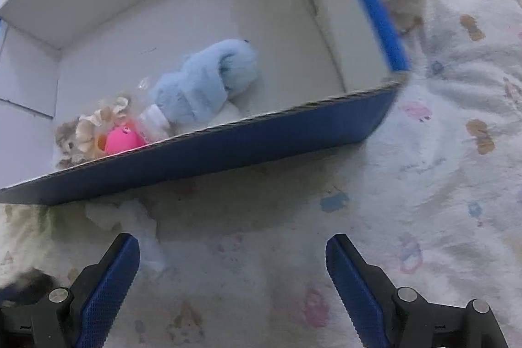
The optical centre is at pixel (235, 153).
> Write the position of the pink toy relative to the camera as x, y, z, in cm, using the axes x forward, y left, z up.
[20.7, 8.7, 2.0]
> Express the location of the light blue plush relative to the camera as a 3D vector in cm, with the axes being x forward, y left, z up.
[16.5, 1.0, 5.4]
